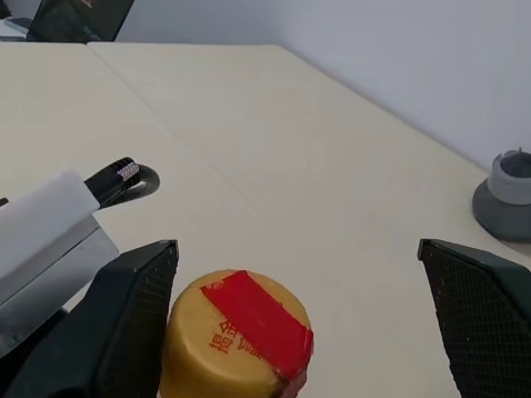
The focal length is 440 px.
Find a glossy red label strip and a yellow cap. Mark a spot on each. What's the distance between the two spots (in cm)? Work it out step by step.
Glossy red label strip: at (279, 337), depth ≈ 8.7 cm
Yellow cap: at (220, 389), depth ≈ 7.8 cm
Gap across the image ≈ 1.3 cm
Depth gap = 8.7 - 7.8 = 0.9 cm
Straight-line distance = √(gap across the image² + depth gap²) = √(1.3² + 0.9²) = 1.6 cm
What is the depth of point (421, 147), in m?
0.65
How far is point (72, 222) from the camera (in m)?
0.11
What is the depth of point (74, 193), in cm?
10.7
